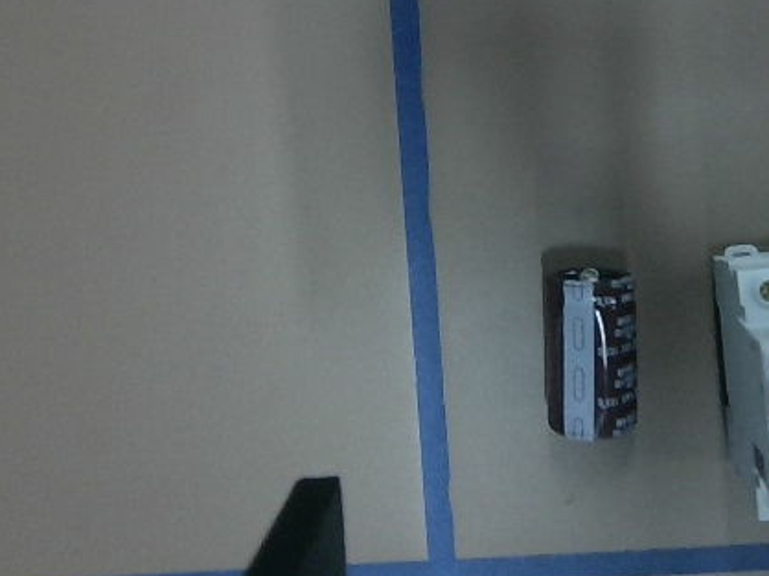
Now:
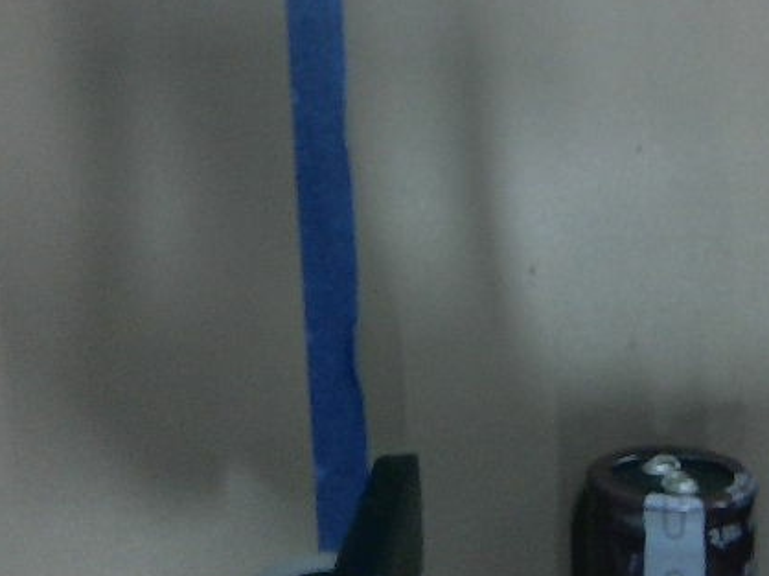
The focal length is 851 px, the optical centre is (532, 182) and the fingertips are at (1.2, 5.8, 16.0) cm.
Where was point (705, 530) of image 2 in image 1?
[593, 297]
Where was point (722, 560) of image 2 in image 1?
[604, 314]
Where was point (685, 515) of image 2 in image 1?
[583, 288]
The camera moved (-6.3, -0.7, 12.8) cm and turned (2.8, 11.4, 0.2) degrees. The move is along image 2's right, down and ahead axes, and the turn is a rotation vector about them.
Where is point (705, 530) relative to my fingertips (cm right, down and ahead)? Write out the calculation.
Same point in image 1: (593, 297)
Lens distortion: small
Without the rotation = (593, 297) rotated by (-2.8, -11.4, -0.2) degrees = (423, 341)
Disparity in x = 423 - 705 = -282 px
Pixels from centre = 423 - 532 = -109 px
Depth = (focal length * move right - pixels from centre * move ahead) / disparity = (851 * (-6.3) - (-109) * 12.8) / (-282) = (-5361.3 - (-1395.2)) / (-282) = -3966.1 / (-282) = 14.1 cm
Right of the camera = (x - centre x) * depth / focal length = (705 - 532) * 14.1 / 851 = 2.9 cm
Down from the camera = (y - centre y) * depth / focal length = (530 - 182) * 14.1 / 851 = 5.8 cm
From the fingertips = (right, down, depth) - fingertips = (2.9, 5.8, 14.1) - (1.2, 5.8, 16.0) = (1.7, 0.0, -1.9) cm
Between the fingers? yes
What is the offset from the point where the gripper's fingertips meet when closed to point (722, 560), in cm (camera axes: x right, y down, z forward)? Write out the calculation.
Same point in image 1: (604, 314)
Lens distortion: small
Without the rotation = (604, 314) rotated by (-2.8, -11.4, -0.2) degrees = (434, 358)
Disparity in x = 434 - 722 = -288 px
Pixels from centre = 434 - 532 = -98 px
Depth = (focal length * move right - pixels from centre * move ahead) / disparity = (851 * (-6.3) - (-98) * 12.8) / (-288) = (-5361.3 - (-1254.4)) / (-288) = -4106.9 / (-288) = 14.3 cm
Right of the camera = (x - centre x) * depth / focal length = (722 - 532) * 14.3 / 851 = 3.2 cm
Down from the camera = (y - centre y) * depth / focal length = (560 - 182) * 14.3 / 851 = 6.4 cm
From the fingertips = (right, down, depth) - fingertips = (3.2, 6.4, 14.3) - (1.2, 5.8, 16.0) = (2.0, 0.6, -1.7) cm
Between the fingers? yes
